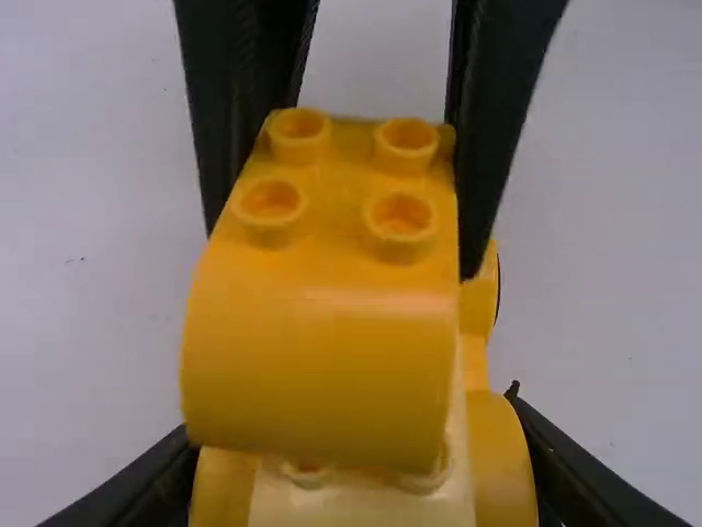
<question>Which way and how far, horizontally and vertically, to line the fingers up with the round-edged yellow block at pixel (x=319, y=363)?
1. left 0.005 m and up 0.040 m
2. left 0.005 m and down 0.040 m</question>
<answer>1</answer>
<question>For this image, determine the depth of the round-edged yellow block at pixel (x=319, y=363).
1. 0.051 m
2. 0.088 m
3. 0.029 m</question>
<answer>1</answer>
